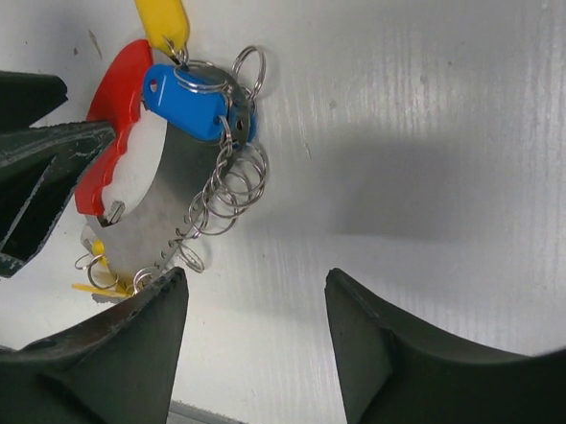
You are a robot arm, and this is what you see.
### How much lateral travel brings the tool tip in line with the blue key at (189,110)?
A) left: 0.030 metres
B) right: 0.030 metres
A

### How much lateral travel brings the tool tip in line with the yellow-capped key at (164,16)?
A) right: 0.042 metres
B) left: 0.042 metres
B

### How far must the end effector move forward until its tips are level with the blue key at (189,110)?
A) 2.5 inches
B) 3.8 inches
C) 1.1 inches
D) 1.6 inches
A

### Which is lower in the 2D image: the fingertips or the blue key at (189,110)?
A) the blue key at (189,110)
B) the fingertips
B

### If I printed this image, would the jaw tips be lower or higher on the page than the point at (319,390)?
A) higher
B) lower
A

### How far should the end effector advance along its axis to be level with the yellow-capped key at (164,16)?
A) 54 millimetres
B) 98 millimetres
B

